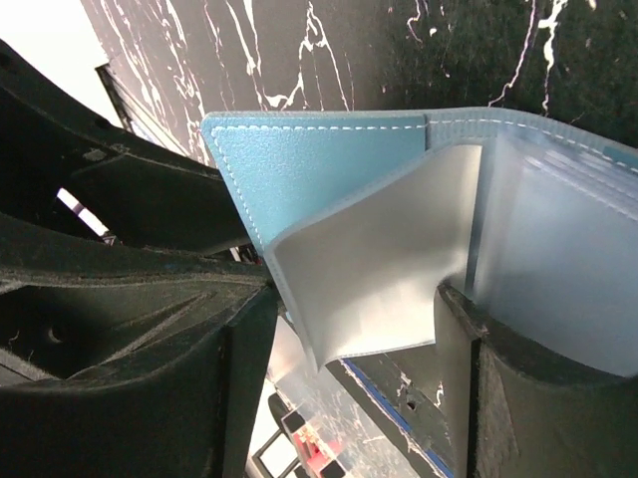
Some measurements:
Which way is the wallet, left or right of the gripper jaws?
right
